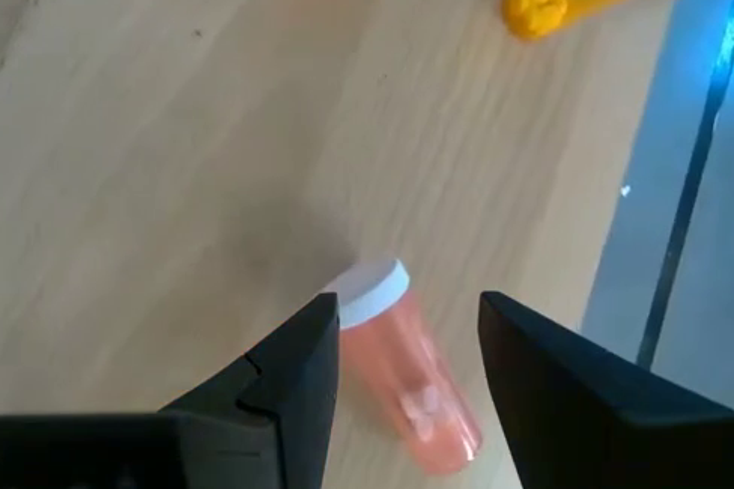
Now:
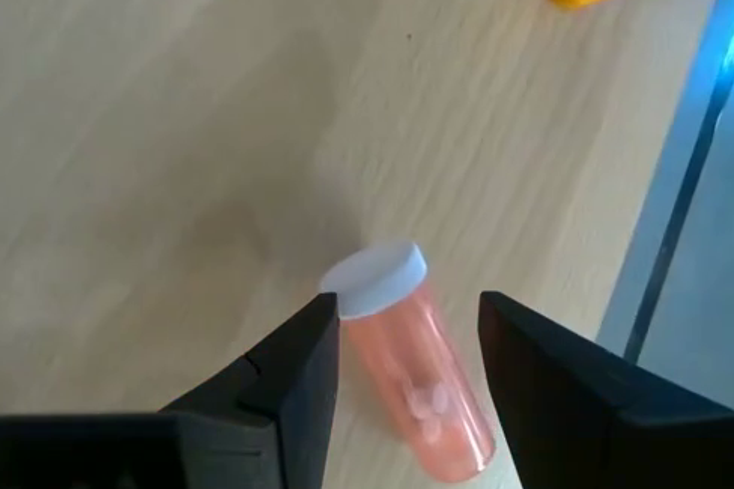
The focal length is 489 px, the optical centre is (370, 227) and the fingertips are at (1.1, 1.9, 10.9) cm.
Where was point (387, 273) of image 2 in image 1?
[374, 285]
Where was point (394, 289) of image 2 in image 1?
[382, 300]
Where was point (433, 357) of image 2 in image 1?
[422, 361]
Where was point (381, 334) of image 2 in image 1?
[371, 341]
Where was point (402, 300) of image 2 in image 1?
[389, 309]
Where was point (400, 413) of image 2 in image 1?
[395, 413]
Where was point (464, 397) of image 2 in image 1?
[452, 398]
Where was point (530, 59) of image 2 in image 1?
[496, 87]
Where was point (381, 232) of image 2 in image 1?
[367, 251]
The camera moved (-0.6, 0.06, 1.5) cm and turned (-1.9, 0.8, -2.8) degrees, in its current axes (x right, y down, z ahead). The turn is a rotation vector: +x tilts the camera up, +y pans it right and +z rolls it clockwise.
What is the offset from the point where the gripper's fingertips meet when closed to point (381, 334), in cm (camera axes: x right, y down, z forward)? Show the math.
Match in image 1: (371, 341)
Lens distortion: small
Without the rotation = (371, 341) rotated by (1.9, -0.8, 2.8) degrees = (359, 324)
Parallax in x = 359 - 381 = -22 px
Pixels from centre = 359 - 370 = -11 px
Depth = (focal length × move right - pixels from centre × move ahead) / parallax = (489 × (-0.6) - (-11) × 1.5) / (-22) = (-293.4 - (-16.5)) / (-22) = -276.9 / (-22) = 12.6 cm
Right of the camera = (x - centre x) × depth / focal length = (381 - 370) × 12.6 / 489 = 0.3 cm
Down from the camera = (y - centre y) × depth / focal length = (334 - 227) × 12.6 / 489 = 2.8 cm
Offset = (right, down, depth) - fingertips = (0.3, 2.8, 12.6) - (1.1, 1.9, 10.9) = (-0.8, 0.9, 1.7) cm
Between the fingers? maybe
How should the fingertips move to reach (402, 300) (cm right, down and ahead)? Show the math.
Match in image 1: (389, 309)
Lens distortion: small
Without the rotation = (389, 309) rotated by (1.9, -0.8, 2.8) degrees = (378, 293)
Parallax in x = 378 - 402 = -24 px
Pixels from centre = 378 - 370 = 8 px
Depth = (focal length × move right - pixels from centre × move ahead) / parallax = (489 × (-0.6) - 8 × 1.5) / (-24) = (-293.4 - 12) / (-24) = -305.4 / (-24) = 12.7 cm
Right of the camera = (x - centre x) × depth / focal length = (402 - 370) × 12.7 / 489 = 0.8 cm
Down from the camera = (y - centre y) × depth / focal length = (300 - 227) × 12.7 / 489 = 1.9 cm
Offset = (right, down, depth) - fingertips = (0.8, 1.9, 12.7) - (1.1, 1.9, 10.9) = (-0.3, 0.0, 1.8) cm
Between the fingers? no
